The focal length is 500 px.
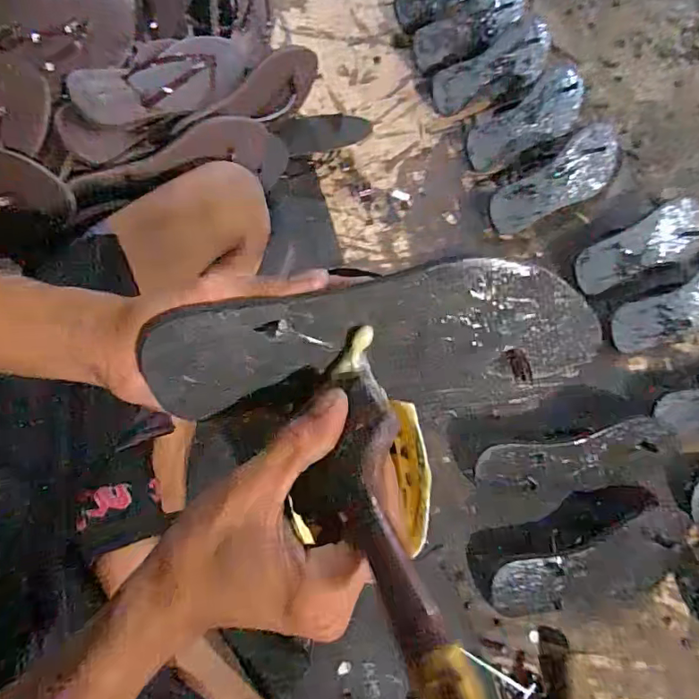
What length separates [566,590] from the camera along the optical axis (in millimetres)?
556

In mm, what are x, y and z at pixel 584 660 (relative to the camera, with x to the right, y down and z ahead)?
(253, 336, 543)

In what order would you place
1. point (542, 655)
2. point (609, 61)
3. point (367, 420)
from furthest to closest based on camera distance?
point (609, 61), point (542, 655), point (367, 420)

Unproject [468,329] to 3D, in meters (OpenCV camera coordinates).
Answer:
(0.066, -0.011, 0.277)

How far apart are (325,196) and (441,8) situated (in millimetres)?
423

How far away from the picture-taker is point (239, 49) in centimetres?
73.9

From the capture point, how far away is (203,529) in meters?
0.241

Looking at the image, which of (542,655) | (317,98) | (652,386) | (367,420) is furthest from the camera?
(317,98)

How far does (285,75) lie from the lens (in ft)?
2.278

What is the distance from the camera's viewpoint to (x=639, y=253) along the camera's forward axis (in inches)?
28.29

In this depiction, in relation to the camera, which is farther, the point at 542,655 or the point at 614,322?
the point at 614,322

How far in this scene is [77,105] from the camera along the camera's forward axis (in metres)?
0.565

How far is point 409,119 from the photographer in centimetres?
79.8

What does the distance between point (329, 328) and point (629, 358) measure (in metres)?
0.566

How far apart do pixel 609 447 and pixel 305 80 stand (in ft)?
2.079

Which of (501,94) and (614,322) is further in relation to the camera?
(501,94)

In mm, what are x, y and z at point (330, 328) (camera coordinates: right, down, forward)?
(-10, -11, 269)

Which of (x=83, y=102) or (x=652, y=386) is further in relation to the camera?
(x=652, y=386)

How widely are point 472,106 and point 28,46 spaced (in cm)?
60.7

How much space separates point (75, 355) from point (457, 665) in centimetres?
24.8

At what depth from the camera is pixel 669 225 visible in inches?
28.62

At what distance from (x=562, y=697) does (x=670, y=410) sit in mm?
349

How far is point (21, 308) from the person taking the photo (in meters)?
0.280
